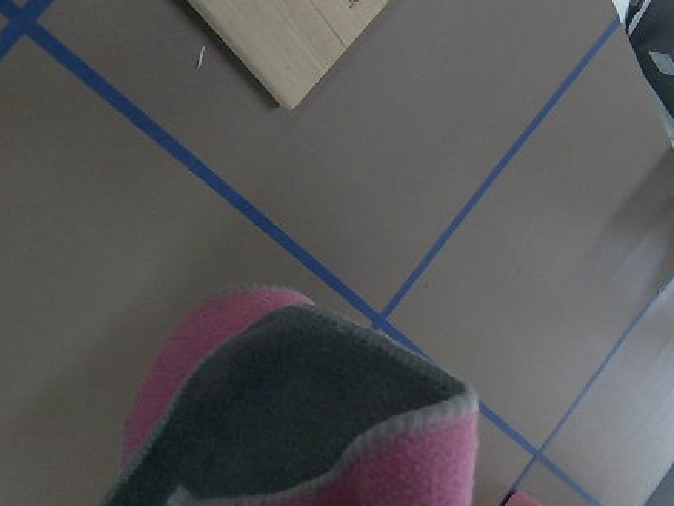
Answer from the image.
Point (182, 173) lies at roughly 21 inches from the camera.
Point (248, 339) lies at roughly 9 inches from the camera.
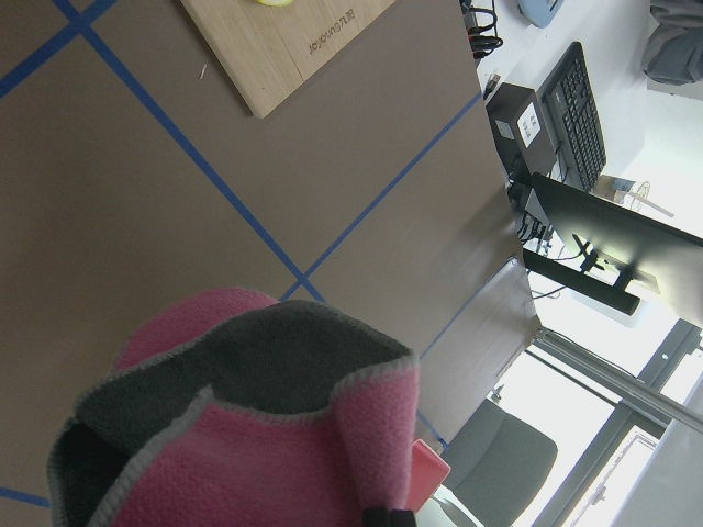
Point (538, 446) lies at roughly 81 inches from the camera.
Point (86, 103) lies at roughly 17 inches from the camera.
